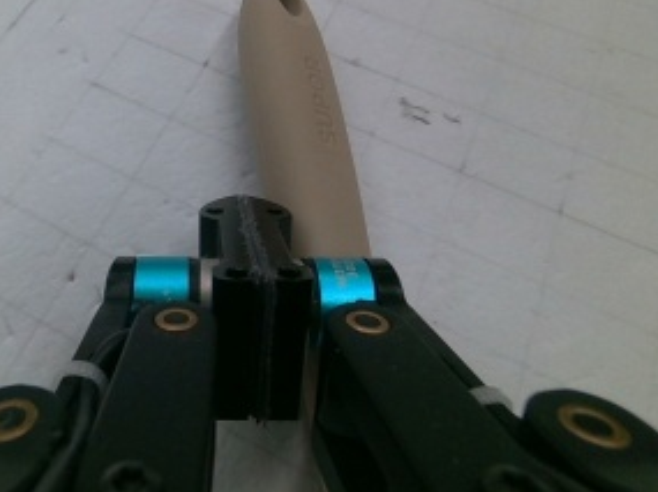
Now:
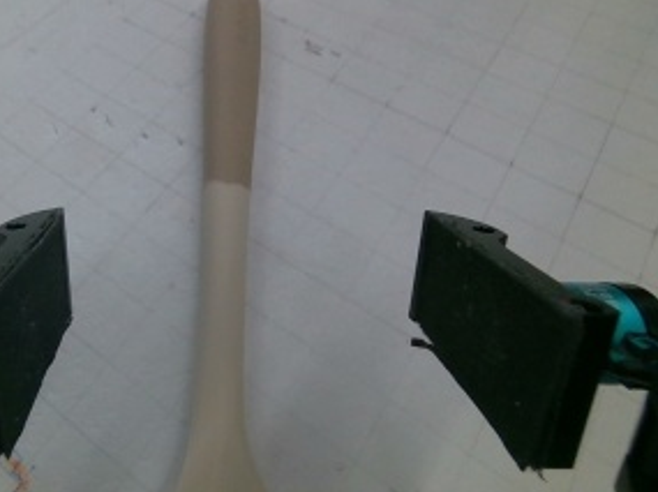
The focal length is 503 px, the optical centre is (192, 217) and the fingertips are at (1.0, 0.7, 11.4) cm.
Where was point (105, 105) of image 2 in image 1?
[90, 263]
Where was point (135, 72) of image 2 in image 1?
[130, 189]
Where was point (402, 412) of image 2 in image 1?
out of view
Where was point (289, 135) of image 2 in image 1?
[419, 288]
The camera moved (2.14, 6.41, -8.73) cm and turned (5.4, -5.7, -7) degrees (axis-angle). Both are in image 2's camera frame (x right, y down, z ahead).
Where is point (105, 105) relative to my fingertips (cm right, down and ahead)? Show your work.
Match in image 1: (90, 263)
Lens distortion: small
With the camera's turn undone = (90, 263) rotated by (-5.4, 5.7, 7) degrees = (133, 300)
Disparity in y = 300 - 105 = 195 px
Pixels from centre = 300 - 217 = 83 px
Depth = (focal length * move down - pixels from centre * move ahead) / disparity = (503 * 6.41 - 83 * (-8.73)) / 195 = (3224.23 - (-724.59)) / 195 = 3948.82 / 195 = 20.3 cm
Right of the camera = (x - centre x) * depth / focal length = (105 - 192) * 20.3 / 503 = -3.5 cm
Down from the camera = (y - centre y) * depth / focal length = (105 - 217) * 20.3 / 503 = -4.5 cm
From the fingertips = (right, down, depth) - fingertips = (-3.5, -4.5, 20.3) - (1.0, 0.7, 11.4) = (-4.5, -5.2, 8.9) cm
Between the fingers? no
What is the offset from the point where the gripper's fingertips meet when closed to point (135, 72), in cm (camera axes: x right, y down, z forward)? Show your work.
Match in image 1: (130, 189)
Lens distortion: small
With the camera's turn undone = (130, 189) rotated by (-5.4, 5.7, 7) degrees = (181, 232)
Disparity in y = 232 - 72 = 160 px
Pixels from centre = 232 - 217 = 15 px
Depth = (focal length * move down - pixels from centre * move ahead) / disparity = (503 * 6.41 - 15 * (-8.73)) / 160 = (3224.23 - (-130.95)) / 160 = 3355.18 / 160 = 21.0 cm
Right of the camera = (x - centre x) * depth / focal length = (135 - 192) * 21.0 / 503 = -2.4 cm
Down from the camera = (y - centre y) * depth / focal length = (72 - 217) * 21.0 / 503 = -6.1 cm
From the fingertips = (right, down, depth) - fingertips = (-2.4, -6.1, 21.0) - (1.0, 0.7, 11.4) = (-3.4, -6.8, 9.6) cm
Between the fingers? no
